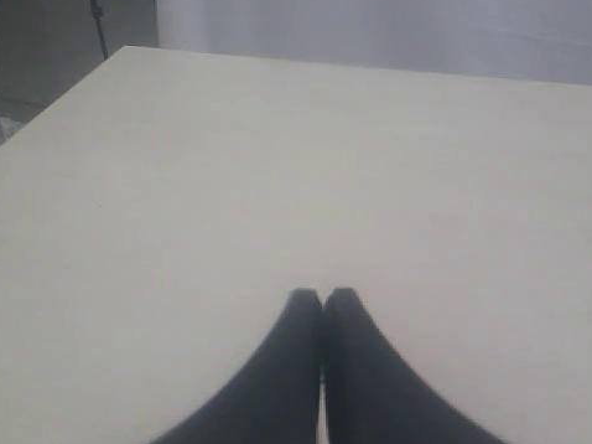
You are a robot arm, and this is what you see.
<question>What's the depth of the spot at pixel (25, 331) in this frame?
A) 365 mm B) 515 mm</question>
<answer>A)</answer>
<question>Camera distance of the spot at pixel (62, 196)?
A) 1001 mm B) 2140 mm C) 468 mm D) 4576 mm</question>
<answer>C)</answer>
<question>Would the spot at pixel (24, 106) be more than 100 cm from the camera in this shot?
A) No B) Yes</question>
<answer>B)</answer>
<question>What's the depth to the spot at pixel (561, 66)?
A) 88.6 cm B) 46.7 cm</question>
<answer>A)</answer>
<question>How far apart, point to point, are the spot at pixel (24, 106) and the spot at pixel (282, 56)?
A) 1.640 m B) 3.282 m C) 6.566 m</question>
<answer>A)</answer>
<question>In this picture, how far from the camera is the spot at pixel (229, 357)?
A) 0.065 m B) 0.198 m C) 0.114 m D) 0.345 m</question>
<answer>D)</answer>
